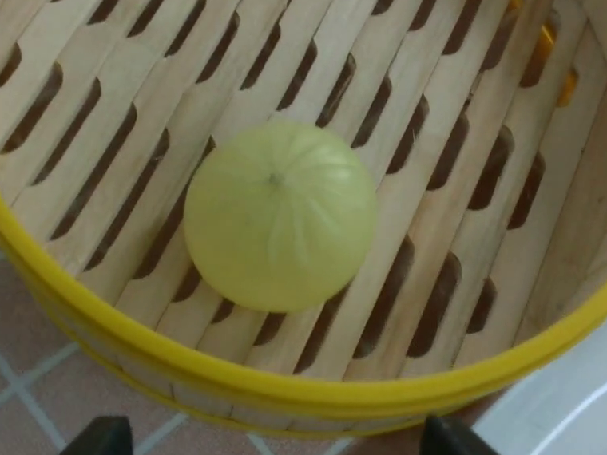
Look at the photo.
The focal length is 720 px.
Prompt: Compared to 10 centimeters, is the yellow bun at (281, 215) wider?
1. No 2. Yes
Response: 1

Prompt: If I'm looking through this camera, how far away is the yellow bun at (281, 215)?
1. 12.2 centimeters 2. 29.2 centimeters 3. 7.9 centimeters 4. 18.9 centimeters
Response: 4

